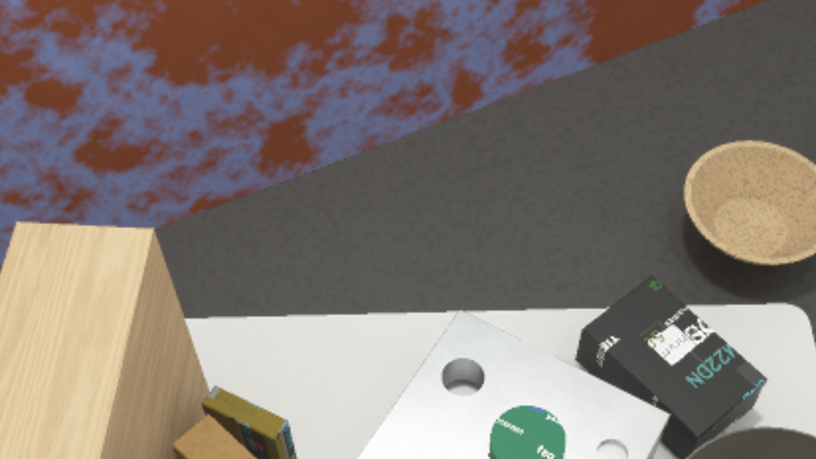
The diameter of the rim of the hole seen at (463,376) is 23 millimetres.
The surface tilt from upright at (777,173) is 36°.
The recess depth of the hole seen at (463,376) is 23 millimetres.
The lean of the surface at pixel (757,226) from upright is 90°.
